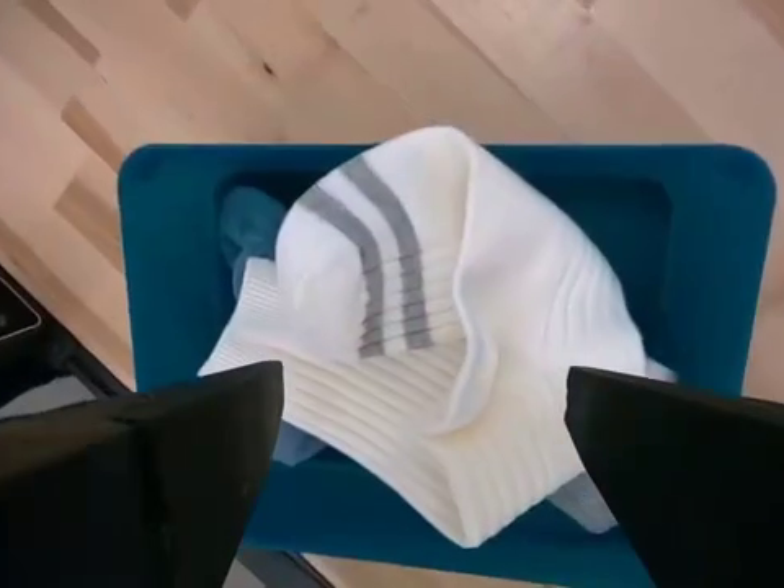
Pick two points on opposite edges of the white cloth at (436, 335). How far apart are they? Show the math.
Actual size ≈ 12.7 cm
Opposite edges: (355, 460), (532, 190)
Size in the image = √((532 − 355)² + (460 − 190)²) = 323 px
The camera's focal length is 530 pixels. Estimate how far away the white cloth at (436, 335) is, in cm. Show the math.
Distance = focal length × actual size ÷ size in the image = 530 × 12.7 ÷ 323 = 20.8 cm
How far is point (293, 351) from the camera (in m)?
0.225
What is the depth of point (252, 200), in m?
0.261
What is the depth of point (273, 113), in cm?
27.6
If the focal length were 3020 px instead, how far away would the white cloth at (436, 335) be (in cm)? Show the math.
Distance = focal length × actual size ÷ size in the image = 3020 × 12.7 ÷ 323 = 118.7 cm
